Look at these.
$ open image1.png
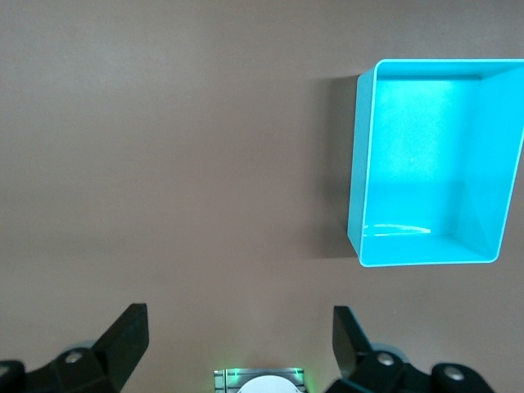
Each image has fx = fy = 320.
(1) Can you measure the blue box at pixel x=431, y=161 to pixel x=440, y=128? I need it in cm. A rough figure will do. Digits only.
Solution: 6
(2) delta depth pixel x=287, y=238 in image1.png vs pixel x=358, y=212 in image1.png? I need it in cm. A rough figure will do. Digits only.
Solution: 8
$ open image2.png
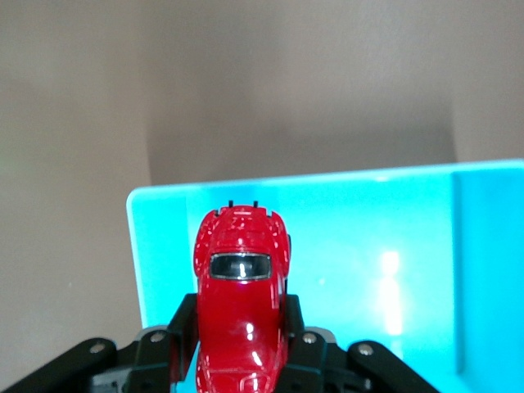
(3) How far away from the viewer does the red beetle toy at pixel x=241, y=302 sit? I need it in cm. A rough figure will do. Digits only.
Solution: 13
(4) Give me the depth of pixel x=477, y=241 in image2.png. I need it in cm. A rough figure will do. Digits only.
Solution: 30
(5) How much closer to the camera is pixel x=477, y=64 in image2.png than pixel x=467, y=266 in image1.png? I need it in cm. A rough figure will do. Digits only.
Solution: 33
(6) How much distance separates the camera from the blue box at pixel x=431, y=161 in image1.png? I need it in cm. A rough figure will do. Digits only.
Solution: 56
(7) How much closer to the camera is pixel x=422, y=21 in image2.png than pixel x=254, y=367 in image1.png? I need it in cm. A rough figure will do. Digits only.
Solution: 37
